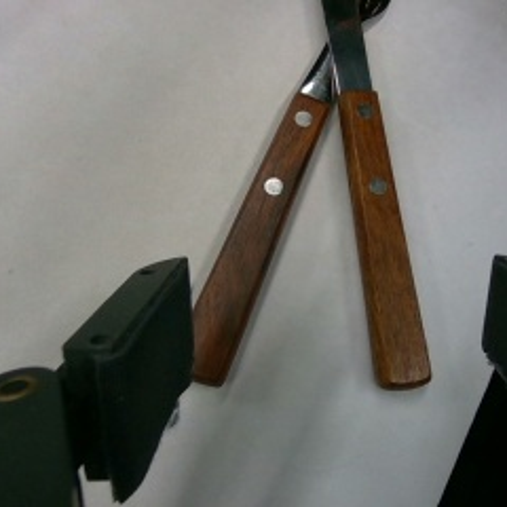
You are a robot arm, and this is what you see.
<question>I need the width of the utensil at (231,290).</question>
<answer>My estimate is 14 millimetres.</answer>
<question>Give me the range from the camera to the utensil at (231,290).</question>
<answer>The camera is 133 millimetres from the utensil at (231,290).</answer>
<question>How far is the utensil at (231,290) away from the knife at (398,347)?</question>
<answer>The distance is about 51 millimetres.</answer>
